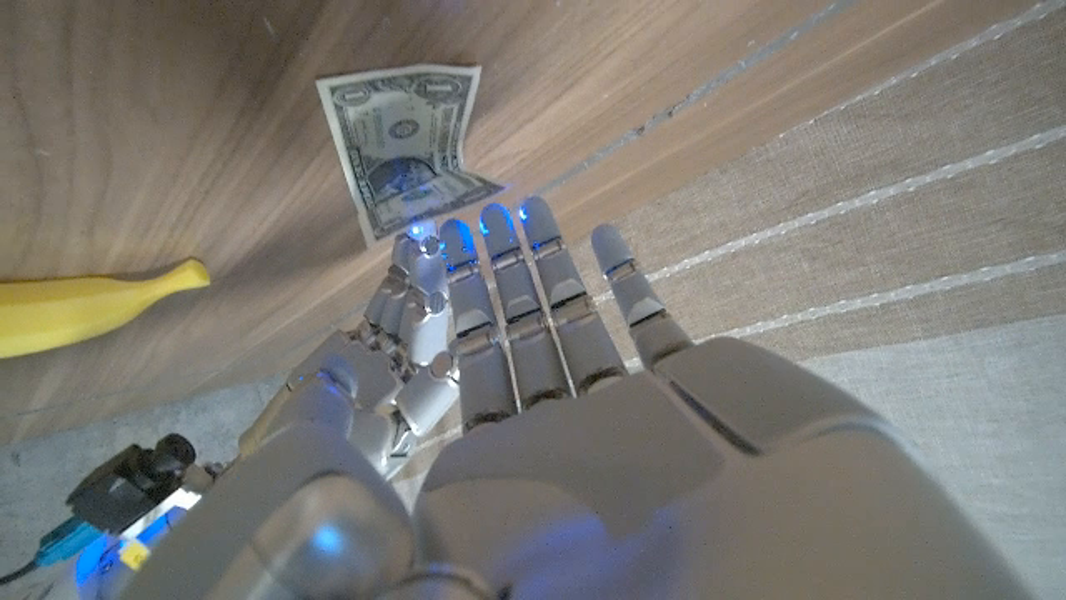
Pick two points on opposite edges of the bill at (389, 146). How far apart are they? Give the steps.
Actual span ≈ 6.7 cm
Opposite edges: (339, 162), (467, 124)
Span in pixels = sqrt((467 - 339)^2 + (162 - 124)^2) = 134 px
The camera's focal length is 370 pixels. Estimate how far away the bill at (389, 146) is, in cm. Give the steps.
Distance = focal length * actual span / span in pixels = 370 * 6.7 / 134 = 18.5 cm
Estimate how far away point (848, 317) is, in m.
0.461
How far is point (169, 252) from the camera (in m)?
0.208
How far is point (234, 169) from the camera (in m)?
0.164
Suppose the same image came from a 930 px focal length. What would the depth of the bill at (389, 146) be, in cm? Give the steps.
Distance = focal length * actual span / span in pixels = 930 * 6.7 / 134 = 46.5 cm
